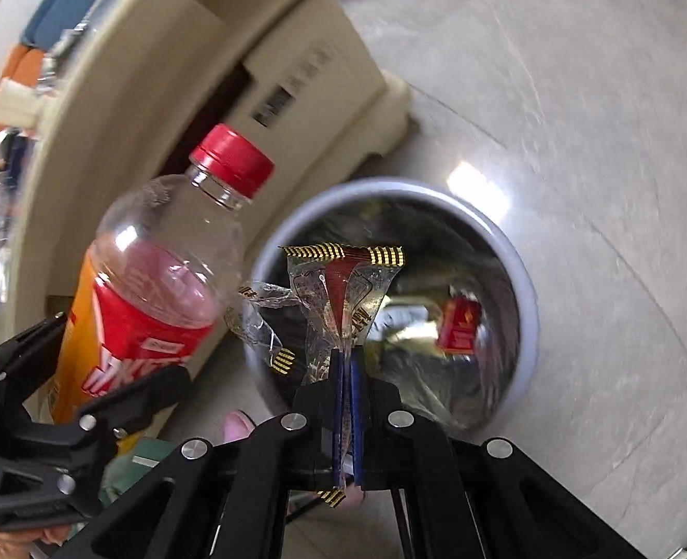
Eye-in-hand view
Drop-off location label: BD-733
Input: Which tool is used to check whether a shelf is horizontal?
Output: A spirit level
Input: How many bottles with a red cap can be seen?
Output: Just one
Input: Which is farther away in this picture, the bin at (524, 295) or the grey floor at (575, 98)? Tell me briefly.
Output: I think the grey floor.
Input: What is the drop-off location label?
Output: BD-733
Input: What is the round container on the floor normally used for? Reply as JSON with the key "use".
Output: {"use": "holding rubbish"}
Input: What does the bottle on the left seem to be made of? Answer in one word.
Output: Plastic
